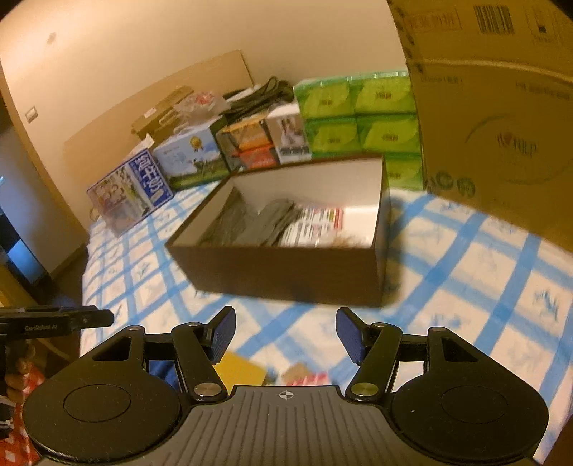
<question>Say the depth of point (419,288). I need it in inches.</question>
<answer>13.5</answer>
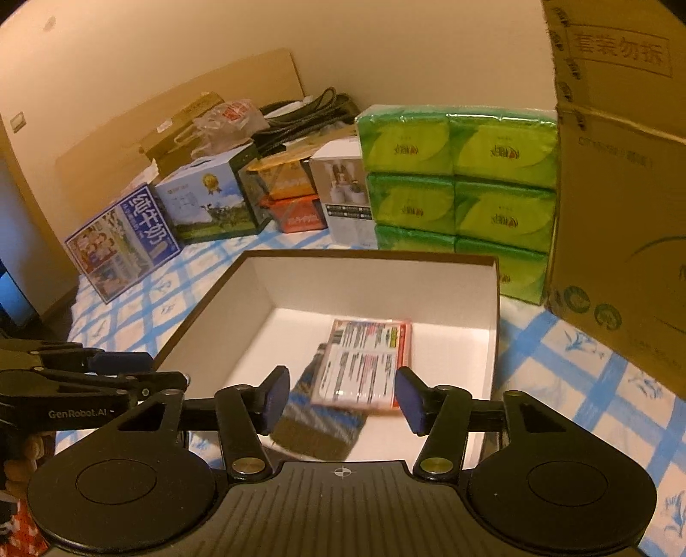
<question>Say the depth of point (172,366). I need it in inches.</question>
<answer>13.4</answer>
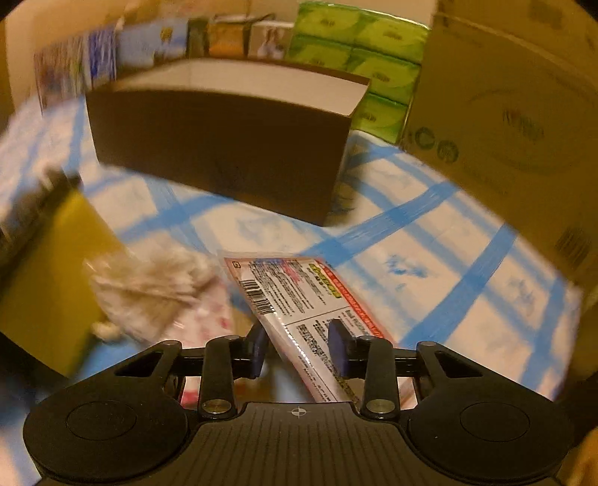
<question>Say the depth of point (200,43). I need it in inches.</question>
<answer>22.7</answer>
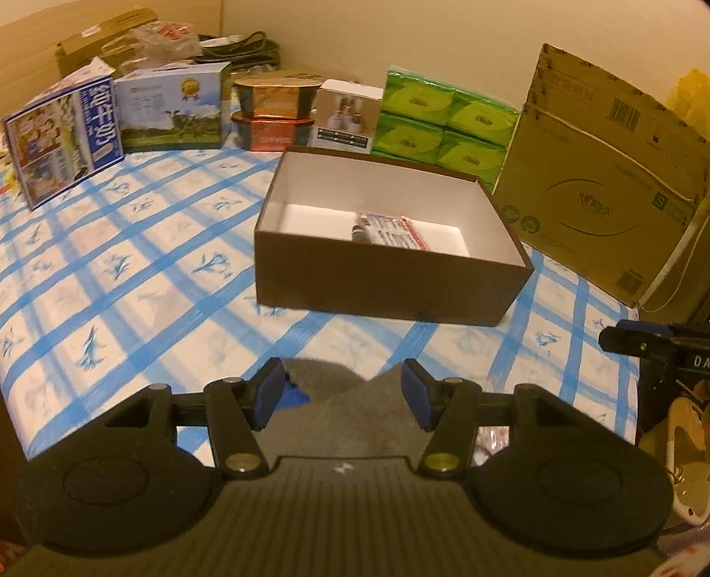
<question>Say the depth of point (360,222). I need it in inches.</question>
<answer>22.1</answer>
